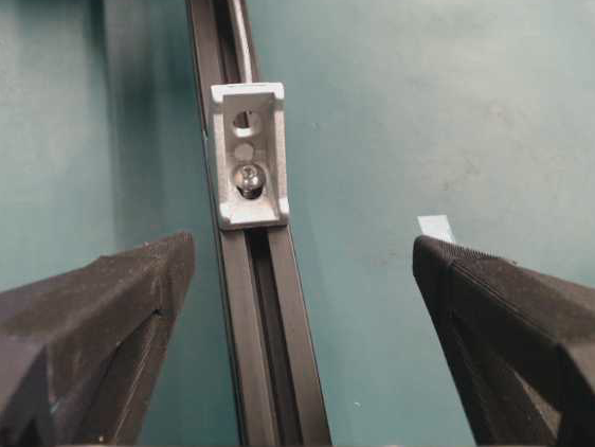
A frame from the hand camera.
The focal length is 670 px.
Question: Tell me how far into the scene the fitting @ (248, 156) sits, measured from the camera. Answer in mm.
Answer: 186 millimetres

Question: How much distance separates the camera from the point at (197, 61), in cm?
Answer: 21.6 centimetres

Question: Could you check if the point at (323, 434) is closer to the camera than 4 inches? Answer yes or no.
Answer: No

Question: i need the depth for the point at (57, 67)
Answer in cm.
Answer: 25.3 centimetres

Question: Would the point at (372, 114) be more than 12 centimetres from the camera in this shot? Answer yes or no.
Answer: Yes

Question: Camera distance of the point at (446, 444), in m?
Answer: 0.195 metres

